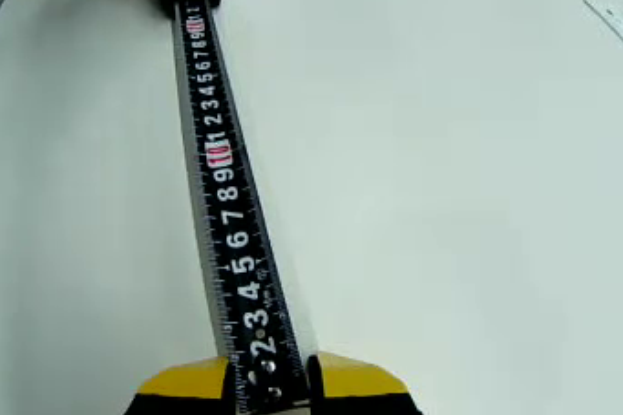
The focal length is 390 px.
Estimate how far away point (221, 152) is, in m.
0.167
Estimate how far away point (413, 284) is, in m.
0.138
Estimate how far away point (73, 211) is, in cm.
16.5
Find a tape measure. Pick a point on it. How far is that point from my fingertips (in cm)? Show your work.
Where the fingertips would meet: at (272, 353), depth ≈ 12.5 cm
Tape measure: at (243, 293), depth ≈ 13.1 cm
Ahead = object depth - fingertip depth = 13.1 - 12.5 = 0.6 cm
Right of the fingertips ≈ -1.0 cm
Down from the fingertips ≈ -2.1 cm
Distance = sqrt(ahead^2 + right^2 + down^2) = sqrt(0.6^2 + (-1.0)^2 + (-2.1)^2) = 2.4 cm
